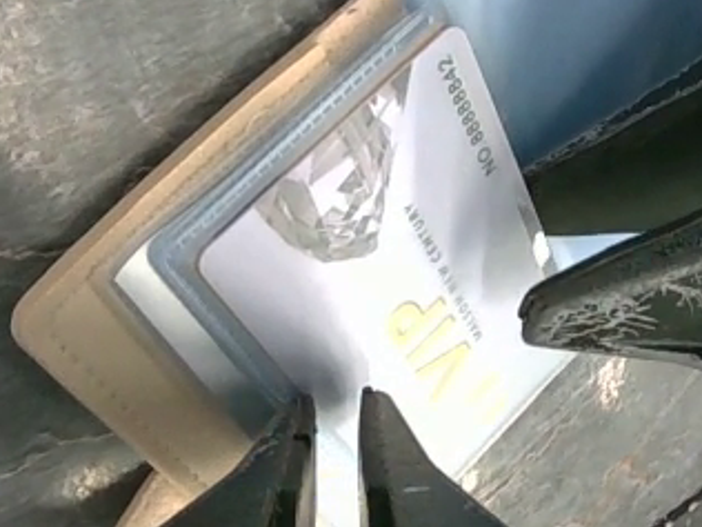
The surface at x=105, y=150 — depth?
Approximately 11.6 centimeters.
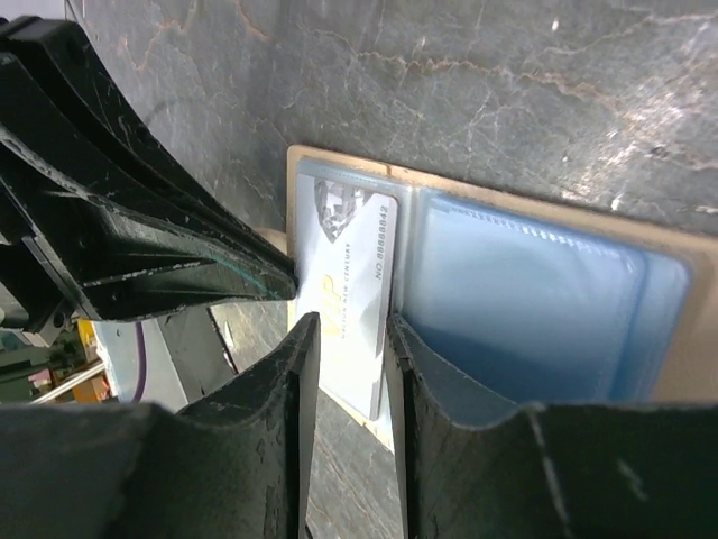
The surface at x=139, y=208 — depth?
Approximately 14.9 centimeters.
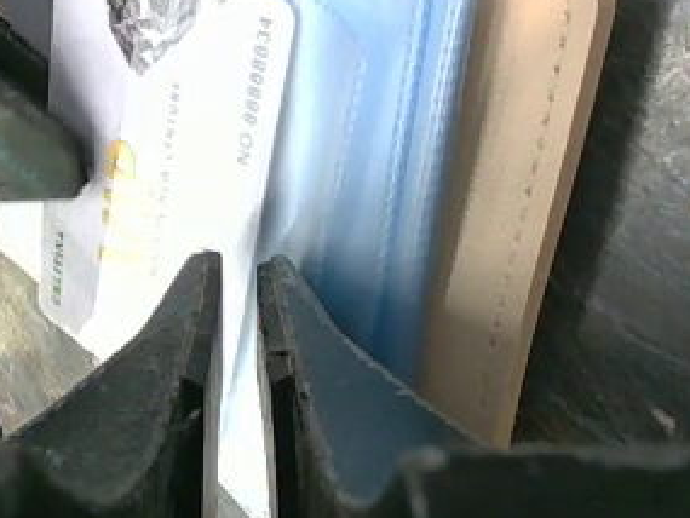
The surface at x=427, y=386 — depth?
Approximately 13.4 centimeters.
